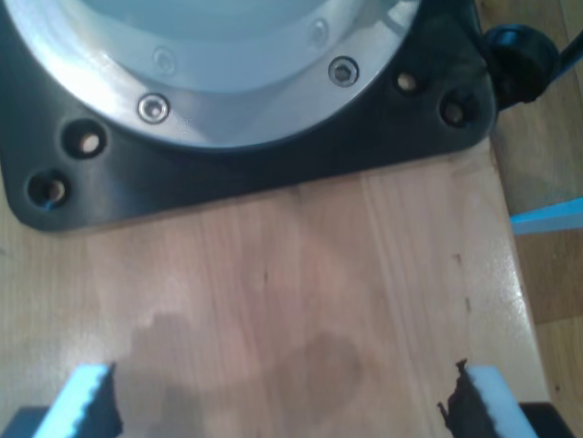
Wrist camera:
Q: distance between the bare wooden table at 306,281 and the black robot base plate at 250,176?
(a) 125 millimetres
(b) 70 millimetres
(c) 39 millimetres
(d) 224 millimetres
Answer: c
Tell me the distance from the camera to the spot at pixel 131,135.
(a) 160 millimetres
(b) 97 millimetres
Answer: a
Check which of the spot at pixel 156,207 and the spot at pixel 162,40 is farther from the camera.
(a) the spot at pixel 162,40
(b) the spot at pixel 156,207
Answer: b
